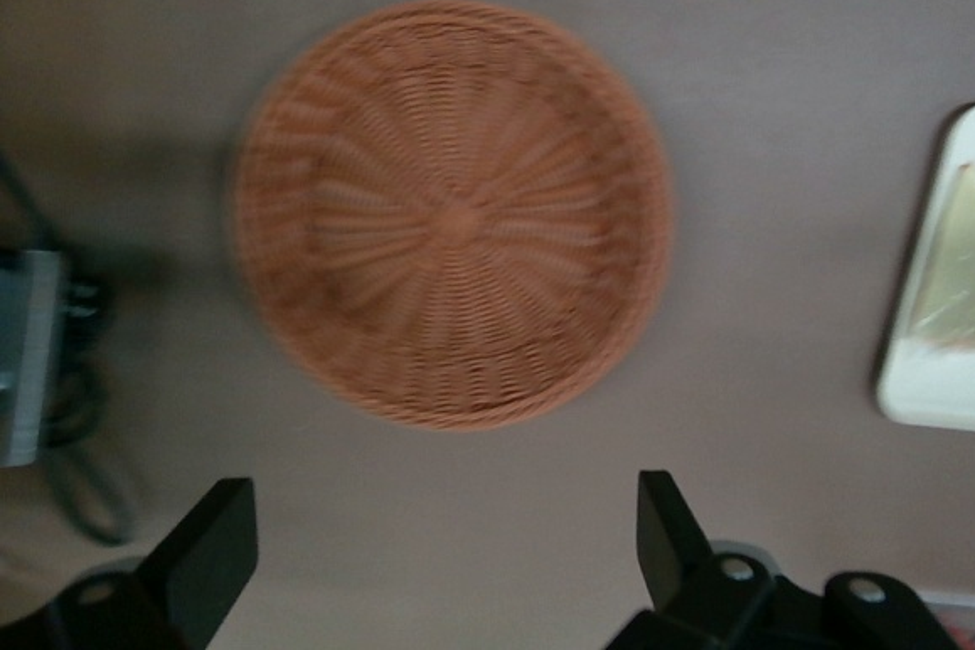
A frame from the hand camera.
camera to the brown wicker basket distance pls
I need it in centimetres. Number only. 48.3
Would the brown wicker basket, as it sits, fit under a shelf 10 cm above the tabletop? Yep
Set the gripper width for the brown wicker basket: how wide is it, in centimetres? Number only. 28.9
